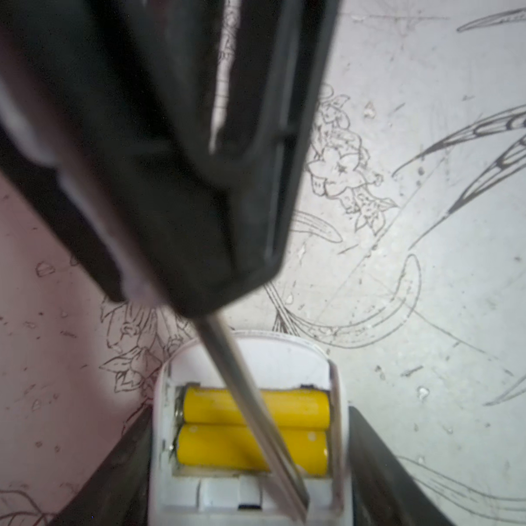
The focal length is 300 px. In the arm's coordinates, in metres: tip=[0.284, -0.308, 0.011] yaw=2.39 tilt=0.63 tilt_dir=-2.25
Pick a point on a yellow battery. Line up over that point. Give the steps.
Yellow battery: pixel (211, 446)
Spot straight below the gripper: (246, 428)
Error right in the picture: about -0.009 m
Error up in the picture: about 0.000 m
Picture right, in the arm's axes = (cos(yaw), sin(yaw)) = (cos(2.39), sin(2.39)) = (-0.731, 0.683)
Picture up, in the arm's axes = (-sin(yaw), cos(yaw)) = (-0.683, -0.731)
Move = error right * picture right + error up * picture up = -0.009 * (-0.731, 0.683) + 0.000 * (-0.683, -0.731) = (0.007, -0.006) m
Target = tip + move = (0.284, -0.308) + (0.007, -0.006) = (0.291, -0.314) m
Length of the move = sqrt(0.007^2 + (-0.006)^2) = 0.009 m
Lined up to begin with (within 0.02 m)? 0.009 < 0.02, so yes
